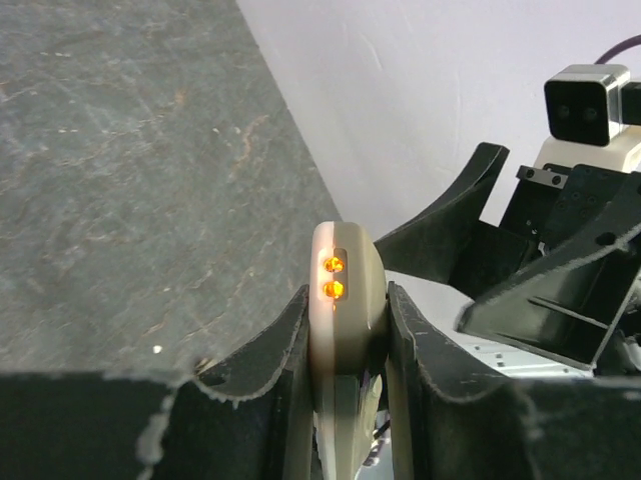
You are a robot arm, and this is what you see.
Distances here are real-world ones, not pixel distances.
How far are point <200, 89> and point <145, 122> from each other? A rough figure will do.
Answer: around 0.13 m
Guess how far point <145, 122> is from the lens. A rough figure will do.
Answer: around 0.45 m
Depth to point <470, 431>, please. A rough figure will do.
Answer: around 0.05 m
